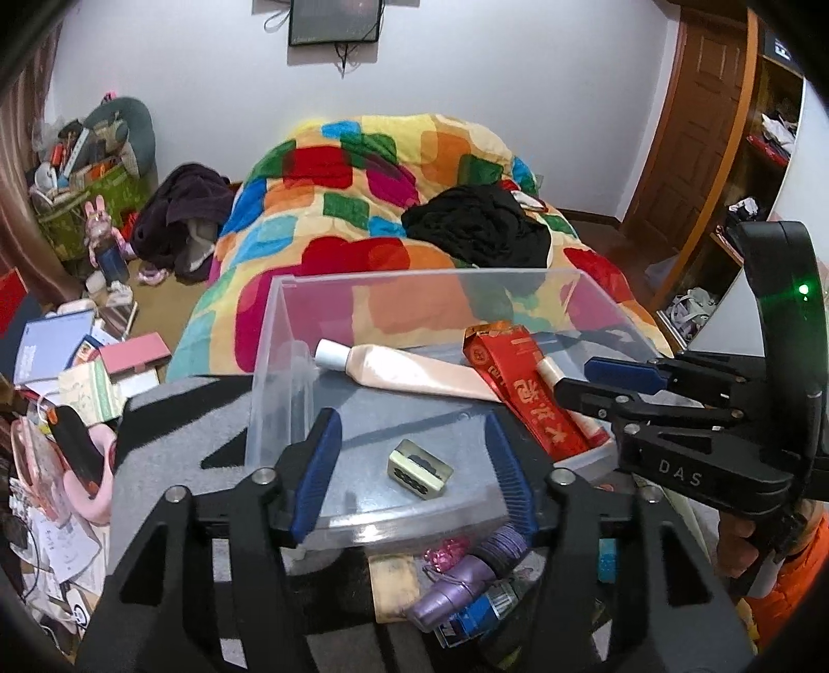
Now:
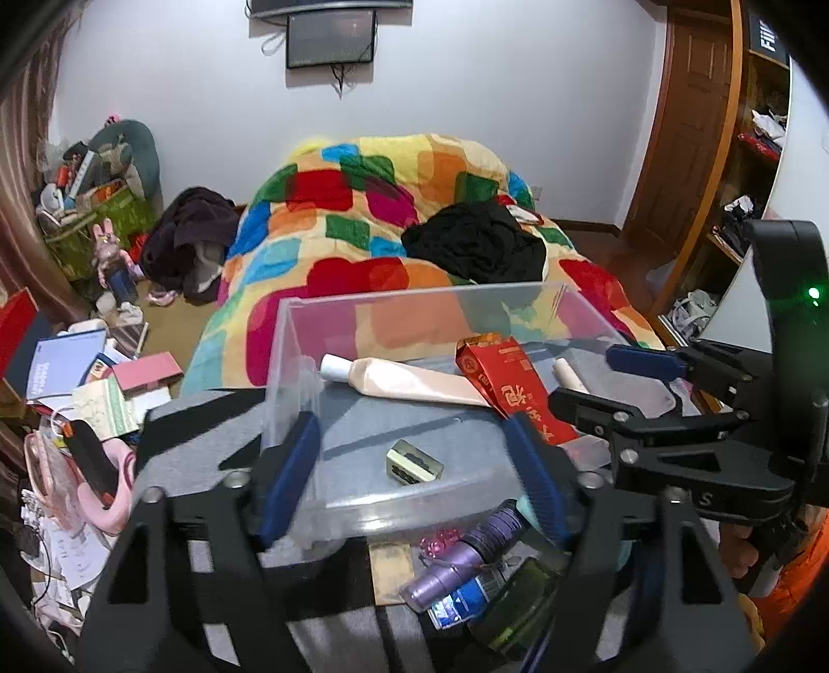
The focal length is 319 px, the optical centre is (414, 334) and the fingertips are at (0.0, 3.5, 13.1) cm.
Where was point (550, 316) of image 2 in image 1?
[559, 305]
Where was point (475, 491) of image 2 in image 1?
[486, 497]
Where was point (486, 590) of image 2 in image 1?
[496, 606]
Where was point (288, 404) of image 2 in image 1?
[278, 394]
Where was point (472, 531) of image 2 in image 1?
[483, 543]
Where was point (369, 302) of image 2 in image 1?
[367, 283]
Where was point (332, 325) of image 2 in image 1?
[328, 308]
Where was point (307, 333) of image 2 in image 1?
[300, 315]
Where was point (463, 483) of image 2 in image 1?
[473, 488]
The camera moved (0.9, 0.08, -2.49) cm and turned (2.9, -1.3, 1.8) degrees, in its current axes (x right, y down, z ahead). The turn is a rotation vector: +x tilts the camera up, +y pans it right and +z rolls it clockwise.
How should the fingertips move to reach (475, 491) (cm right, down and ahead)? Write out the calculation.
Same point in image 1: (486, 497)
Lens distortion: too large to triangulate
Depth ~ 14.8 cm
Right of the camera ~ 3.1 cm
Down from the camera ~ 8.1 cm
From the fingertips = (right, down, depth) - fingertips = (3.1, 8.1, 14.8) - (0.0, 3.5, 13.1) = (3.1, 4.6, 1.7) cm
If I closed now, would that point be between the fingertips? no
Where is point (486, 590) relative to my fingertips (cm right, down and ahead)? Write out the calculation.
Same point in image 1: (496, 606)
Lens distortion: too large to triangulate
Depth ~ 13.4 cm
Right of the camera ~ 4.1 cm
Down from the camera ~ 14.6 cm
From the fingertips = (right, down, depth) - fingertips = (4.1, 14.6, 13.4) - (0.0, 3.5, 13.1) = (4.1, 11.1, 0.3) cm
If I closed now, would that point be between the fingertips? no
